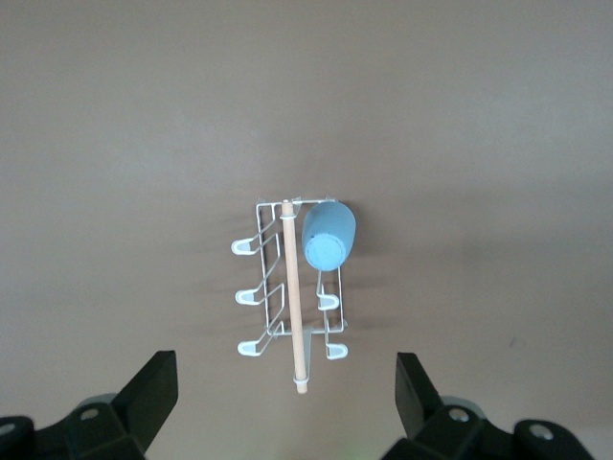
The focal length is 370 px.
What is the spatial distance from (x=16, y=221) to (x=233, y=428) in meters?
0.535

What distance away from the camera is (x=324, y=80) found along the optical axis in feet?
1.915

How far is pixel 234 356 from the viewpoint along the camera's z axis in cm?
66.8

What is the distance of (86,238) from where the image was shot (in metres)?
0.640

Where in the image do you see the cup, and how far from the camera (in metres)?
(328, 239), 0.462 metres

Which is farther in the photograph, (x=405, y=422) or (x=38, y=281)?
(x=38, y=281)

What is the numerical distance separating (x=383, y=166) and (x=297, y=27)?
254mm

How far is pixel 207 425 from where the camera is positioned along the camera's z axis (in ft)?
2.274

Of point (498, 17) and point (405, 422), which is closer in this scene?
point (405, 422)

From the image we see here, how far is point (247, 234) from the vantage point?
63.0 centimetres

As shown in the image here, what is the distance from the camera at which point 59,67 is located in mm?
594

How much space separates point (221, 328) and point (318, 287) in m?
0.204

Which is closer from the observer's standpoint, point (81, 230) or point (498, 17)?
point (498, 17)

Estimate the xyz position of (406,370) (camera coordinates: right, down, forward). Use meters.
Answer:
(0.036, 0.050, 0.137)

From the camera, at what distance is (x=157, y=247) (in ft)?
2.095

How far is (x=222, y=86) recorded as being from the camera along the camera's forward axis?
591mm

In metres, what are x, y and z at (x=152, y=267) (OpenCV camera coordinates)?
(-0.273, 0.059, 0.645)

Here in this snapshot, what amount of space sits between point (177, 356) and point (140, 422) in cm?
60.4
